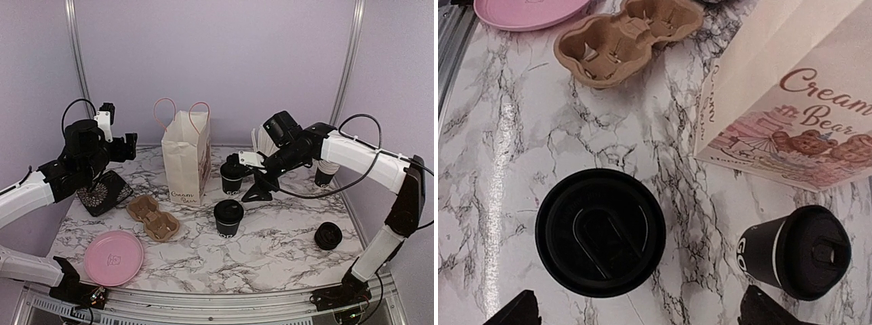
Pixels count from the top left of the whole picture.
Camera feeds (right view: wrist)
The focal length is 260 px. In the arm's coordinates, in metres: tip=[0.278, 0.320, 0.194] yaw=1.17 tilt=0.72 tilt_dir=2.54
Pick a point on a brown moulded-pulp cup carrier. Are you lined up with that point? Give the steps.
Brown moulded-pulp cup carrier: at (628, 33)
Where the gripper would land, going straight down: (622, 281)
Error right in the picture: about 0.015 m
Error up in the picture: about 0.267 m
Picture right, in the arm's axes = (cos(yaw), sin(yaw)) = (cos(1.17), sin(1.17)) = (0.390, 0.921)
Picture up, in the arm's axes = (-sin(yaw), cos(yaw)) = (-0.921, 0.390)
Move = error right * picture right + error up * picture up = 0.015 * (0.390, 0.921) + 0.267 * (-0.921, 0.390) = (-0.240, 0.118) m
Goal = tip + move = (0.278, 0.320) + (-0.240, 0.118) = (0.038, 0.438) m
Distance to move = sqrt((-0.240)^2 + 0.118^2) = 0.267 m
Lined up (within 0.02 m)? 0.267 >= 0.02, so no
